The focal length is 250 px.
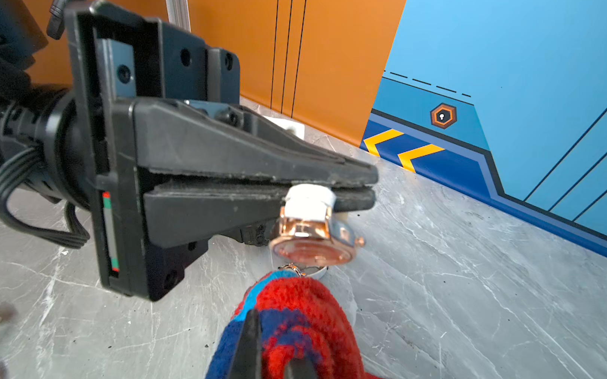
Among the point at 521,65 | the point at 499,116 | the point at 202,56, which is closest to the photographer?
the point at 202,56

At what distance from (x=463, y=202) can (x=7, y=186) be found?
0.583 metres

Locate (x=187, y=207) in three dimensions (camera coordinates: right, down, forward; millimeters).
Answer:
(-40, 6, 84)

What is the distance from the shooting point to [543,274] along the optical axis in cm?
39.9

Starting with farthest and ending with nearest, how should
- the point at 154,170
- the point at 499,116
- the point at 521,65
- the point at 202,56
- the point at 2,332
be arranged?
1. the point at 499,116
2. the point at 521,65
3. the point at 2,332
4. the point at 202,56
5. the point at 154,170

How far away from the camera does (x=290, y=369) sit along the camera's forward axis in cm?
6.1

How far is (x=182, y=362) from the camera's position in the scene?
0.797ft

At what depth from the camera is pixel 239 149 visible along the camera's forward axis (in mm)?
81

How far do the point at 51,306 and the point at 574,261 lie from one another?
2.352 ft

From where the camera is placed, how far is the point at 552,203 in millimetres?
482

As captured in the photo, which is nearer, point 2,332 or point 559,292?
point 2,332

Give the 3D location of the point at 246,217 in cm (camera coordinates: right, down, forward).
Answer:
(-2.0, 0.9, 8.7)

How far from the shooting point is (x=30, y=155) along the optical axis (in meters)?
0.091

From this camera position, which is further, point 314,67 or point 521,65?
point 314,67

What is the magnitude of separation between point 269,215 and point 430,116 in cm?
52.1

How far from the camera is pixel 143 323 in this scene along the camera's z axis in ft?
0.855

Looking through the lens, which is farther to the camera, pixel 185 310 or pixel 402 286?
pixel 402 286

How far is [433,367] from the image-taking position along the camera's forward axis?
281 millimetres

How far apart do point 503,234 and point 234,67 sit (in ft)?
1.671

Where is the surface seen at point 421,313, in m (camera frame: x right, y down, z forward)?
(0.144, 0.142, 0.323)

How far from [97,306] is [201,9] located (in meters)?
0.728

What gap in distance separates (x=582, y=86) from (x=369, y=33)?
33.0cm

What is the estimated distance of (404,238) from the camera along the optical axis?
41.0cm
